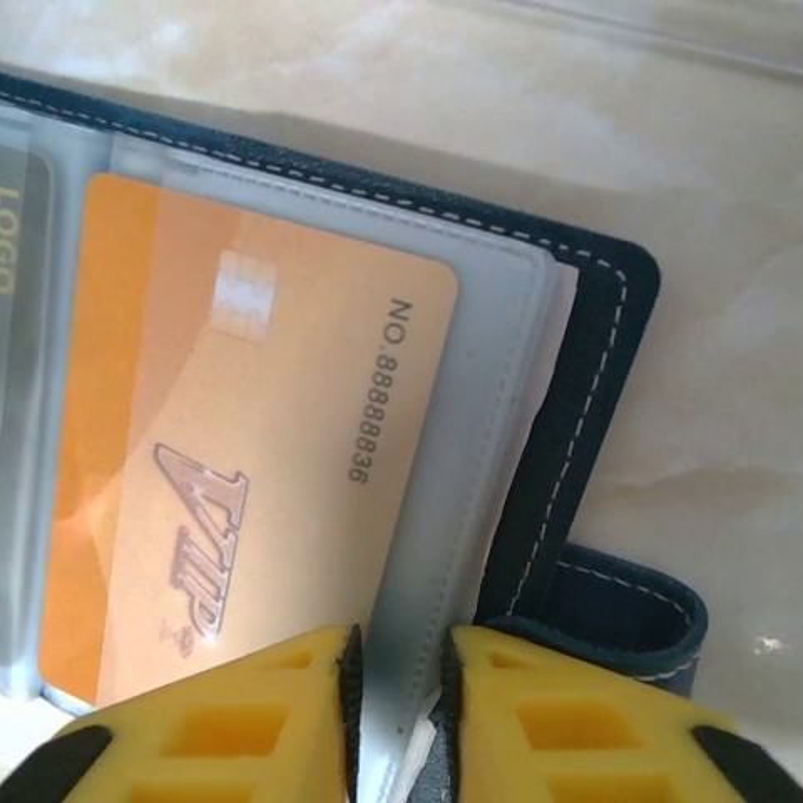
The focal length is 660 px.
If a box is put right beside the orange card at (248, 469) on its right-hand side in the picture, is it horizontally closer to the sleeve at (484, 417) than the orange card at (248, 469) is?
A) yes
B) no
A
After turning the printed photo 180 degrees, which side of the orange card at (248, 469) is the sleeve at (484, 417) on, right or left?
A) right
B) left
B
